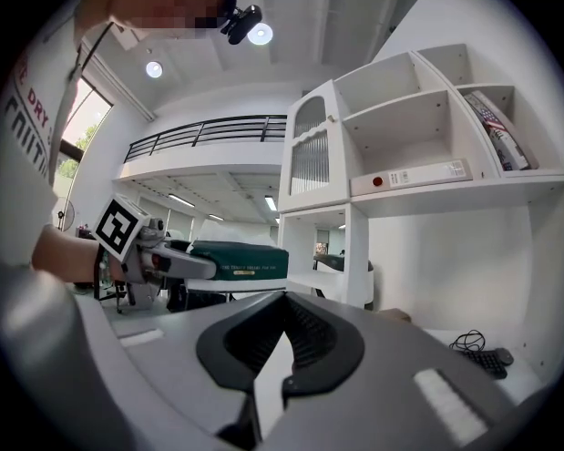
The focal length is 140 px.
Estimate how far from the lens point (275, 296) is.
About 0.097 m.
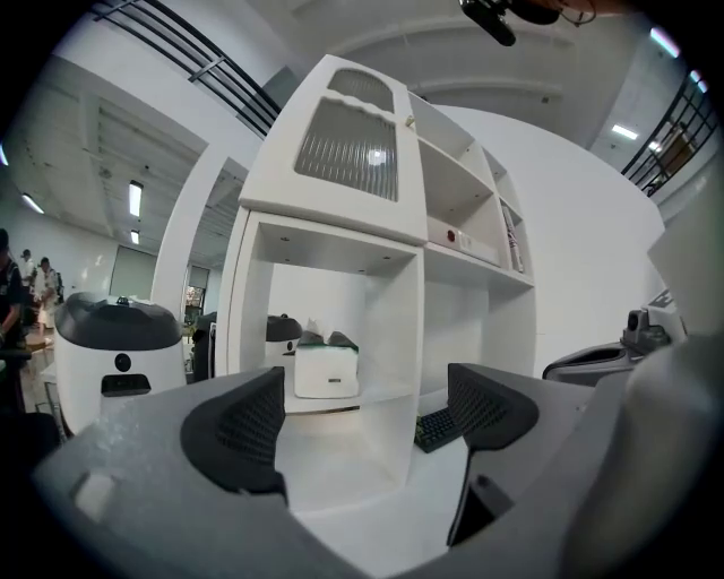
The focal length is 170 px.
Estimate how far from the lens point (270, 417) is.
About 0.067 m.
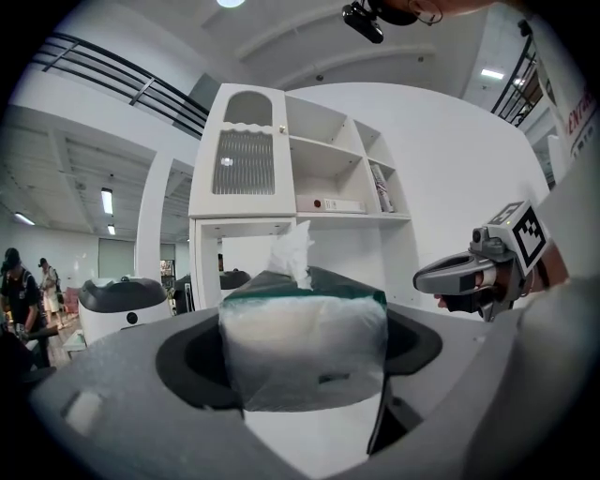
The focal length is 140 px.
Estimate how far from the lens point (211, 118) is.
About 0.360 m.
